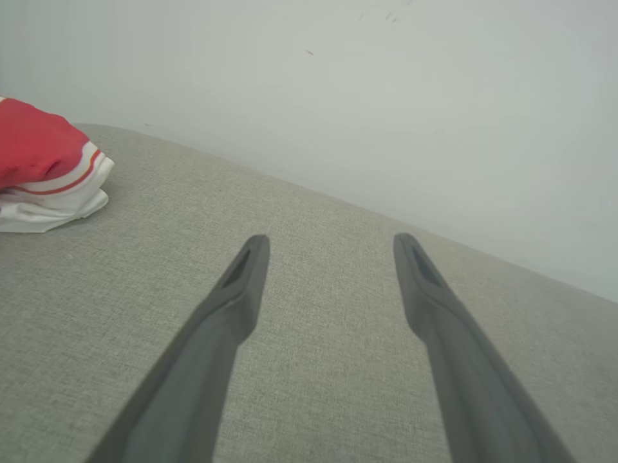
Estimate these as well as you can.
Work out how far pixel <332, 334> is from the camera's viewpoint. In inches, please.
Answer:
Approx. 10.3 inches.
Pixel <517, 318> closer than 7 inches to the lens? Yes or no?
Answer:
No.
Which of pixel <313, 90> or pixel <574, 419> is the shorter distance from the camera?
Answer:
Pixel <574, 419>.
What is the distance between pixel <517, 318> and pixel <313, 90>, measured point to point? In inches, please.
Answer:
Approx. 18.7 inches.
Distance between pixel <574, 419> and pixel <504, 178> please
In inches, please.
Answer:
Approx. 17.4 inches.
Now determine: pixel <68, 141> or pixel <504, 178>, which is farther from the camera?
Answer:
Pixel <504, 178>.
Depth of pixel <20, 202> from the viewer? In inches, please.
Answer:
Approx. 9.9 inches.
